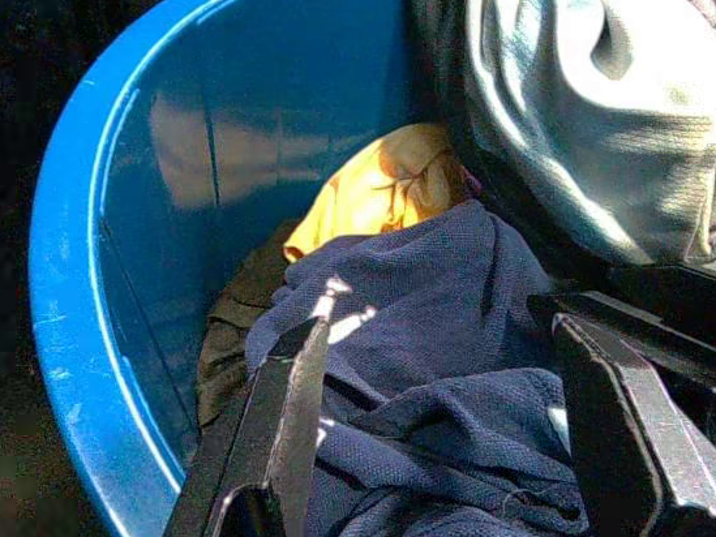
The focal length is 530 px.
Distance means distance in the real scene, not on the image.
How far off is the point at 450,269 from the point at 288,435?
15.6 cm

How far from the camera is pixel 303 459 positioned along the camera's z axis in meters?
0.09

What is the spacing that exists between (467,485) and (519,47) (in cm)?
15.8

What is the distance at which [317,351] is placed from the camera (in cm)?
10.6

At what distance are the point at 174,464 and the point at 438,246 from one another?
152mm

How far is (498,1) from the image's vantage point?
205mm

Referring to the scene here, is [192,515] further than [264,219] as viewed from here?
No

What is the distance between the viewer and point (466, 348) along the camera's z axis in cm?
21.3

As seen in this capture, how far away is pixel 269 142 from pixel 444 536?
186 mm

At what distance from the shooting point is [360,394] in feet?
0.65

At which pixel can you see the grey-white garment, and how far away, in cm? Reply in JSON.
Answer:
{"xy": [592, 112], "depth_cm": 18.7}

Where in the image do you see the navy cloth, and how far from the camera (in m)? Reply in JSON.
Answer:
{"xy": [423, 348], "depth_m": 0.212}

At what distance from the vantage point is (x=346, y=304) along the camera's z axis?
0.742 ft

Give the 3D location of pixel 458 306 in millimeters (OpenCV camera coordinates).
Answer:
(42, 16, 220)

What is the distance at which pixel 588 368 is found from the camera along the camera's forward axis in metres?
0.09

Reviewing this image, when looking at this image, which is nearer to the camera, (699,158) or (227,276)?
(699,158)

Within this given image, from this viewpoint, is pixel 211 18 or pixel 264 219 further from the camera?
pixel 264 219

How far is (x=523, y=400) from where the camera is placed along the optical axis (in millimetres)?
160

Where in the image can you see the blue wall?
(188, 190)

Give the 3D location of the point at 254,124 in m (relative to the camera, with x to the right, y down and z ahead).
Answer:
(-0.046, -0.065, 0.241)
